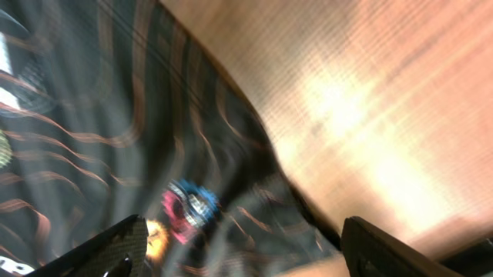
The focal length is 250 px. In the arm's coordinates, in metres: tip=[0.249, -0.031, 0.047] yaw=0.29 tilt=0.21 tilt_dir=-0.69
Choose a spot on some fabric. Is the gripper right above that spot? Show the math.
Fabric: pixel (134, 138)
Spot straight below the gripper: (233, 143)
Offset right in the picture ≈ -0.052 m
Offset up in the picture ≈ 0.006 m
Picture right, in the arm's axes = (cos(yaw), sin(yaw)) = (cos(0.29), sin(0.29)) = (0.958, 0.286)
Picture up, in the arm's axes = (-sin(yaw), cos(yaw)) = (-0.286, 0.958)
Move = offset right × picture right + offset up × picture up = -0.052 × (0.958, 0.286) + 0.006 × (-0.286, 0.958) = (-0.052, -0.009) m
Target = tip + move = (0.249, -0.031) + (-0.052, -0.009) = (0.197, -0.040) m
Length of the move = √((-0.052)² + (-0.009)²) = 0.053 m
Lined up (within 0.02 m)? 0.053 ≥ 0.02, so no
